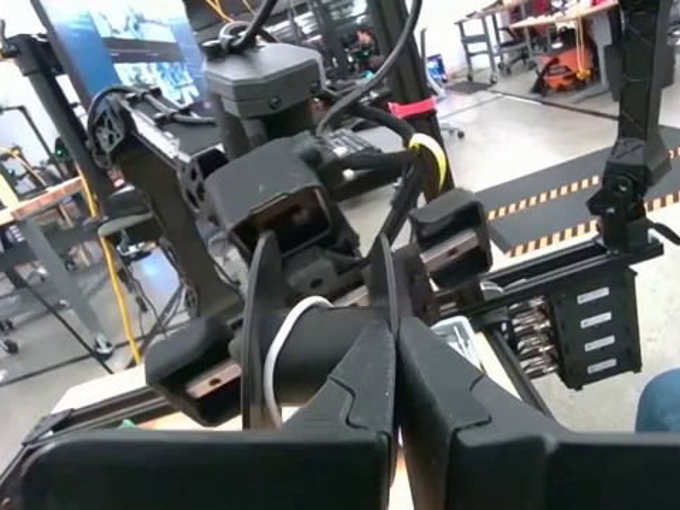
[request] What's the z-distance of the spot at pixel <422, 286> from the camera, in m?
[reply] 0.223
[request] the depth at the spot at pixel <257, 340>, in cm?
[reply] 11.7
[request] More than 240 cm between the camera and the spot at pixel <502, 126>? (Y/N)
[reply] Y.
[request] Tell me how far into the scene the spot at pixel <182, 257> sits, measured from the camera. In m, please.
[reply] 0.591
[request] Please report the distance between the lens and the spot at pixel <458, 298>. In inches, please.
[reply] 25.8
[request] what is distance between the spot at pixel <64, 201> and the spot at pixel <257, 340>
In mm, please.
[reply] 3407
